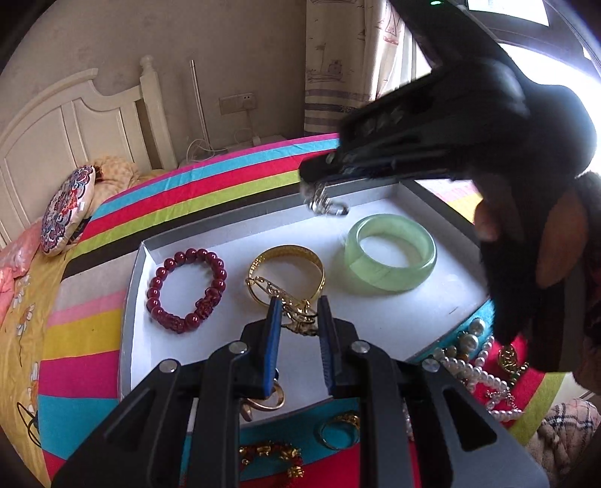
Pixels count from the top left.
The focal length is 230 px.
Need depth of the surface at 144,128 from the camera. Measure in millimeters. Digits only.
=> 774
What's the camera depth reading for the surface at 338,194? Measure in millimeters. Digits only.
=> 237
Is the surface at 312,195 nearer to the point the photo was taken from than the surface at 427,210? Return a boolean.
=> True
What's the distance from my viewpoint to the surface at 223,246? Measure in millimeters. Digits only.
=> 214
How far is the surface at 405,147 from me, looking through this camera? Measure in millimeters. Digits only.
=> 81
